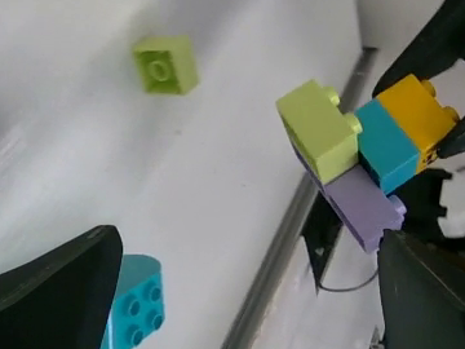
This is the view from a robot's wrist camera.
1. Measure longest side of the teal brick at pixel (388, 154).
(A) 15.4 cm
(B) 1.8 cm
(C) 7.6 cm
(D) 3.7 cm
(D)
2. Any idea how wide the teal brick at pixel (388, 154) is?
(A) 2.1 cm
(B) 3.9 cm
(A)
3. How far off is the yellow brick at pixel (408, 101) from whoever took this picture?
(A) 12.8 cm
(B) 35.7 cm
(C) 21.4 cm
(C)
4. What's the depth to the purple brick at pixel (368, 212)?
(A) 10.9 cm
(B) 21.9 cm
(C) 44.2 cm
(B)
